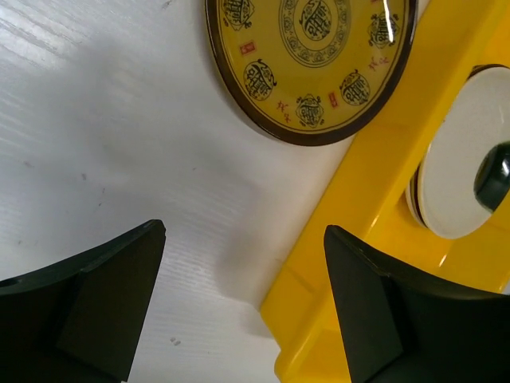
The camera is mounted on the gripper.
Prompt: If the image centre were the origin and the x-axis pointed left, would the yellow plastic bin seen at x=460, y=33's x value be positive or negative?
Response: negative

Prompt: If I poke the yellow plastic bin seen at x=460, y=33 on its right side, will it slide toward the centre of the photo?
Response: yes

